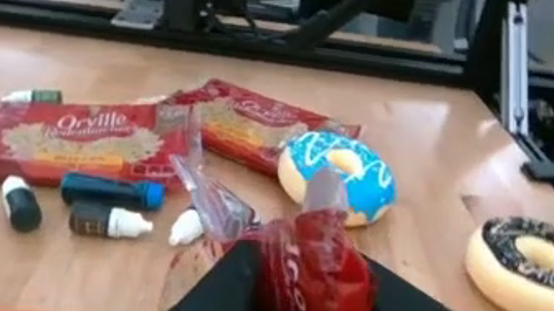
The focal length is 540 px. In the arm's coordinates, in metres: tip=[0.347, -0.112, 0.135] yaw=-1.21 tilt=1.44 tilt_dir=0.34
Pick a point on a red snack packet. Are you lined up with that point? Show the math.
Red snack packet: pixel (311, 285)
Spot straight below the gripper: below the image
Gap right in the image ≈ -0.002 m
Gap up in the image ≈ -0.026 m, after correcting for the viewing angle (in raw pixels, the point is above the landing spot)
Image right, in the arm's axes = (cos(yaw), sin(yaw)) = (cos(-1.21), sin(-1.21)) = (0.353, -0.936)
Image up, in the arm's axes = (-sin(yaw), cos(yaw)) = (0.936, 0.353)
Move = gap right · image right + gap up · image up = -0.002 · (0.353, -0.936) + (-0.026) · (0.936, 0.353) = (-0.025, -0.007) m
New position = tip + move = (0.347, -0.112) + (-0.025, -0.007) = (0.322, -0.119) m
Length of the move = √((-0.025)² + (-0.007)²) = 0.026 m
Lined up (within 0.02 m)? 0.026 ≥ 0.02, so no
